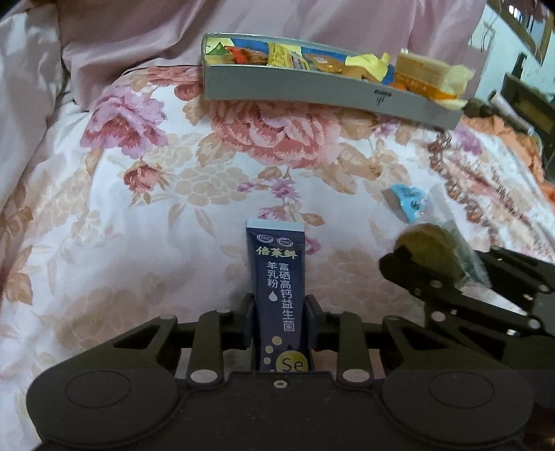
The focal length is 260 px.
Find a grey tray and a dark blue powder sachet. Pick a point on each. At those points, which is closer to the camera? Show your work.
Grey tray: pixel (312, 99), depth ≈ 22.3 cm
Dark blue powder sachet: pixel (276, 281), depth ≈ 14.8 cm
Compare the depths: 14.8 < 22.3
Closer to the camera: dark blue powder sachet
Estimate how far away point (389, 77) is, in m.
0.380
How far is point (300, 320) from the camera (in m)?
0.132
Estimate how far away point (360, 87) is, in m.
0.218
